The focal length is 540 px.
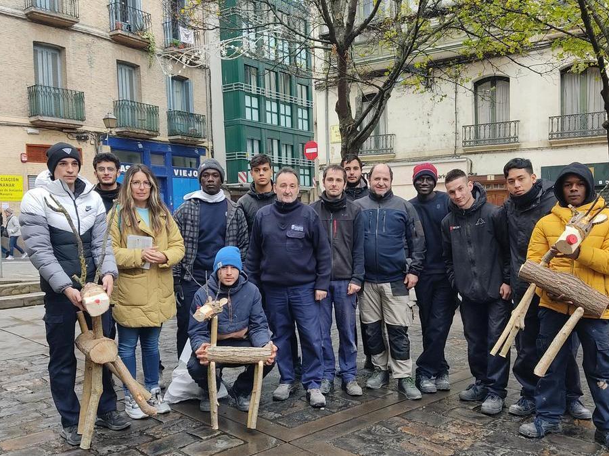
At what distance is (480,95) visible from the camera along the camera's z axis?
15.9m

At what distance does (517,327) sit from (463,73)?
15720mm

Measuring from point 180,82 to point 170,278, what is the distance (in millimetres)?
22671

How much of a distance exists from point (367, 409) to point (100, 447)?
206 cm

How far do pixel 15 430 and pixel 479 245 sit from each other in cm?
394

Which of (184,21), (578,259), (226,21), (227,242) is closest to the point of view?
(578,259)

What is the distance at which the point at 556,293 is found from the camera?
11.6 ft

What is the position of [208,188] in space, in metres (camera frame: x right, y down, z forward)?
(-0.90, -0.37, 5.07)

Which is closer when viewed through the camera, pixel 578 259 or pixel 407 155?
pixel 578 259

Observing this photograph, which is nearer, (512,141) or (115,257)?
(115,257)

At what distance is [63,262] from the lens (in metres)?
3.95

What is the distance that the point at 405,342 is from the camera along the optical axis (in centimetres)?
487

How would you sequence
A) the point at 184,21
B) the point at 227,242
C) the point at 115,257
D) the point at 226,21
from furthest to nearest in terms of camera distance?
the point at 226,21
the point at 184,21
the point at 227,242
the point at 115,257

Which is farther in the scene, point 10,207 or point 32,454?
point 10,207

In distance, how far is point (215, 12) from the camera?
9.52 m

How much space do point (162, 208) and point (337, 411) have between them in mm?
2246

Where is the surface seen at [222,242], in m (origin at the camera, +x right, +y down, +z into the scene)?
(-0.77, 0.14, 5.11)

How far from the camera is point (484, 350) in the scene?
184 inches

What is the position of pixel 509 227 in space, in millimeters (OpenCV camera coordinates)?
(1694, -6, 4423)

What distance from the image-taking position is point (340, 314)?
5.01 meters

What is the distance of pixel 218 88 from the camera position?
28385 millimetres

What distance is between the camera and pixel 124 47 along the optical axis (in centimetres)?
2265

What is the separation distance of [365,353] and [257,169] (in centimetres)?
218
